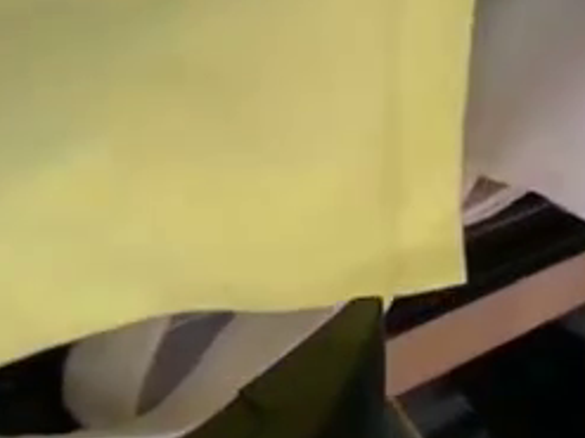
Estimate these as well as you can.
Need depth of the surface at (228,192) from the camera. [centimeters] A rough figure will do. Tell me briefly.
Somewhere near 17 cm.
Find the depth of the surface at (216,72). [centimeters] A rough figure will do. Tell me briefly.
I'd estimate 16 cm.
Which is nearer in depth, the surface at (470,337) or the surface at (541,88)? Tell me briefly.
The surface at (541,88) is nearer the lens.
Please report the distance between the lens and the surface at (249,346). [centimeters] A rough figure will do. Tell me briefly.
Close to 22 cm.
How long would a straight line from the surface at (249,346) to the surface at (470,337) be in centimeters? A rough figure will do. Tell me briefly.
roughly 19 cm
From where this photo was taken, how far away is the surface at (292,424) in centimeters? A rough figure will do. Tell me briefly.
It's roughly 7 cm from the lens.
What's the distance to the surface at (562,273) from the camera position in centimeters? A rough figure will do. Tell me briefly.
Around 39 cm.
